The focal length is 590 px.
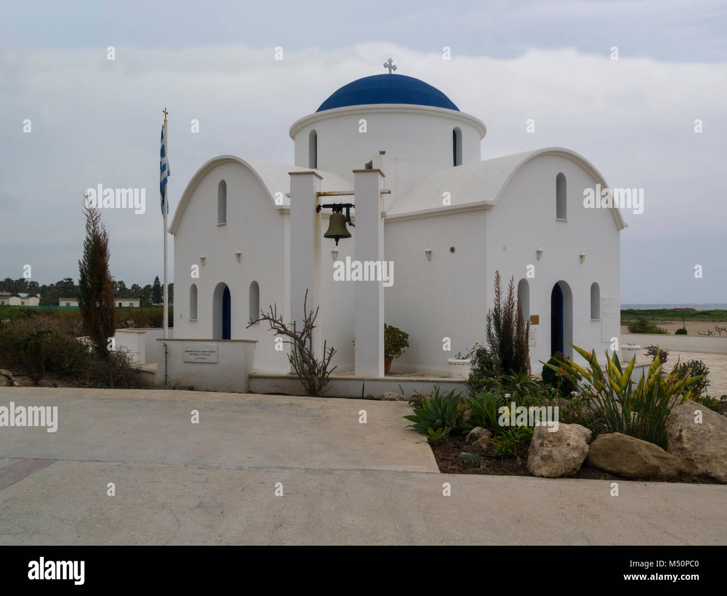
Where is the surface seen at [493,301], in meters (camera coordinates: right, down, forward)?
(3.03, 0.07, 13.77)

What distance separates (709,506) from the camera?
5531 millimetres

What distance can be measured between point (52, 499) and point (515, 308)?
36.2 feet

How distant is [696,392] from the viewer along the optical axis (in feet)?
30.4

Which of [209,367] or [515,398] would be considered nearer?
[515,398]

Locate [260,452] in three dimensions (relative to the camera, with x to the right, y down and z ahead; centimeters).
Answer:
(-122, 184, 703)

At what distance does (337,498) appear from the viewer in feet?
17.7

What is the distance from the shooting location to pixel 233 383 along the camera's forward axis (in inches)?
472

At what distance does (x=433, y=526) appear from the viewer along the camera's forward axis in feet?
15.6

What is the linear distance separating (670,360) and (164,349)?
1761cm

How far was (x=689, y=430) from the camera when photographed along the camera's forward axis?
6668 millimetres

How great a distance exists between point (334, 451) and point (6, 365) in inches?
521

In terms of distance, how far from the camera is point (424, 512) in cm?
508

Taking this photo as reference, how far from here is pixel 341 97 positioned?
18750mm

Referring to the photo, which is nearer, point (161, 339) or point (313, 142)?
point (161, 339)

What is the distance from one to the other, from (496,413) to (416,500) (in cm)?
284

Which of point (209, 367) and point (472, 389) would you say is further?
point (209, 367)

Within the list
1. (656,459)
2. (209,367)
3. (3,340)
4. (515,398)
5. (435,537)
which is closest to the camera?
(435,537)

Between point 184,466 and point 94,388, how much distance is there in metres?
8.26

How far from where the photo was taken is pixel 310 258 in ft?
39.4

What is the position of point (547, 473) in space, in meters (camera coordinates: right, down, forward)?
(1.97, 1.88, 6.35)

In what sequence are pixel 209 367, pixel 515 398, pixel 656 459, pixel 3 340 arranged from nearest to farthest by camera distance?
pixel 656 459 < pixel 515 398 < pixel 209 367 < pixel 3 340

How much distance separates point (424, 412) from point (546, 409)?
1655mm
